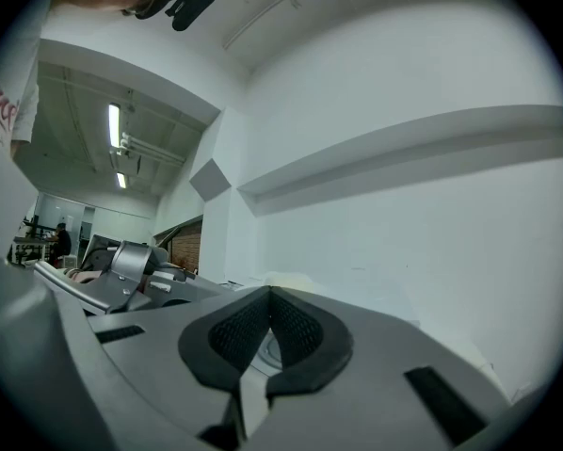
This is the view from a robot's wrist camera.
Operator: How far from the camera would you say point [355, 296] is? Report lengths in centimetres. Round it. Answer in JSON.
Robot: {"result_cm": 48}
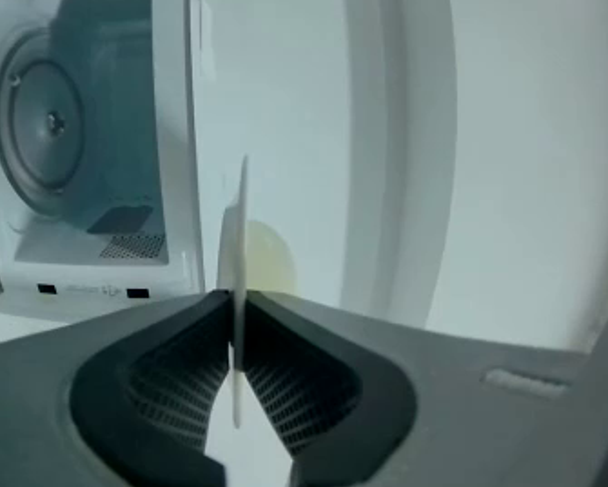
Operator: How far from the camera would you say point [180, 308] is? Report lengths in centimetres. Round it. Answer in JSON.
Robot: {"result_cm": 10}
